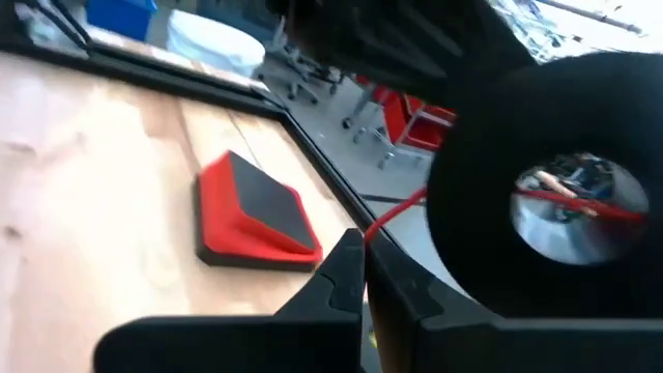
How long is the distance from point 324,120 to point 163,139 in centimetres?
301.4

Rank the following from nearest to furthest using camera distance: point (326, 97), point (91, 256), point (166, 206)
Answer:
1. point (91, 256)
2. point (166, 206)
3. point (326, 97)

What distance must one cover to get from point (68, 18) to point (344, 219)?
16.40 inches

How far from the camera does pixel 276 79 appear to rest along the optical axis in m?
3.51

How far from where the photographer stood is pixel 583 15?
3676mm

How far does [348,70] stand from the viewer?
4.28 inches

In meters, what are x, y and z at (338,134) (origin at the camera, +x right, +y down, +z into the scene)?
(0.049, -0.514, 3.192)

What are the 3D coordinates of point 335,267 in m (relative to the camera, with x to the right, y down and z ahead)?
(0.000, 0.018, 0.077)

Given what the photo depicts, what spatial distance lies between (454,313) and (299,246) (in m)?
0.25

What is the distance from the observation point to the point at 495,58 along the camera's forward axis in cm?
9.8

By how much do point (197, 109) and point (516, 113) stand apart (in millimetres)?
457

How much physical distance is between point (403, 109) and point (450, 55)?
9.936ft

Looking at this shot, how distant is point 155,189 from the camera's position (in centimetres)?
30.3

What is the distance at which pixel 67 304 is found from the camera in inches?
7.56

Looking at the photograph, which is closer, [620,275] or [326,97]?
[620,275]

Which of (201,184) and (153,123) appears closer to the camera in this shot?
(201,184)

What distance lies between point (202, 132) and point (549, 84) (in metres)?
0.41

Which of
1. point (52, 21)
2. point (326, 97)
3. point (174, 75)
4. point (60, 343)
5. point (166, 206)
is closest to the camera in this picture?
point (60, 343)

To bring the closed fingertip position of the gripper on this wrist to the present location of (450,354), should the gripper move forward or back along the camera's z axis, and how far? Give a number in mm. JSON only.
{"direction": "back", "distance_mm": 61}

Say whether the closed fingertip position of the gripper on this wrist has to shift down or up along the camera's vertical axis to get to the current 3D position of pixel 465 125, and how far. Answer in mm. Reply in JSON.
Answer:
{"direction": "up", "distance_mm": 37}

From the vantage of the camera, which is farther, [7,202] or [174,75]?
[174,75]

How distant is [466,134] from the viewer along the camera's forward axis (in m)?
0.10

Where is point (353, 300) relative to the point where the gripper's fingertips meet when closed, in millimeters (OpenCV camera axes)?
(-7, 3, -46)

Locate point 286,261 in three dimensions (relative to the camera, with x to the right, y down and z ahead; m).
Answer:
(-0.040, 0.063, 0.291)

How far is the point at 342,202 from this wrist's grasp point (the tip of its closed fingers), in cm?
34.7

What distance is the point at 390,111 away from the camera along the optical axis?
3.12 m

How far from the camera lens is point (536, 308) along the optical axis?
102 millimetres
